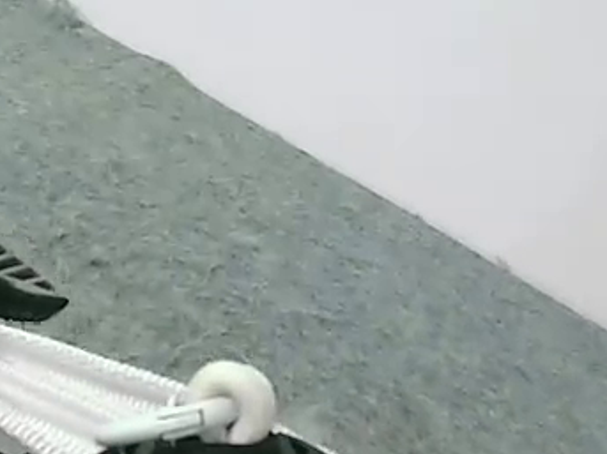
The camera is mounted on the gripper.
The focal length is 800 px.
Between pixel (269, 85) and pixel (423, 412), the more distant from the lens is pixel (269, 85).
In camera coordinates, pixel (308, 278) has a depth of 49.4 cm.
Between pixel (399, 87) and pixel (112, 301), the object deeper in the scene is pixel (399, 87).
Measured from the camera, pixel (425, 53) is 55.0 cm away.
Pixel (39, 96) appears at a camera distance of 55.6 cm.
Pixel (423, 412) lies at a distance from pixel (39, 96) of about 33.7 cm.
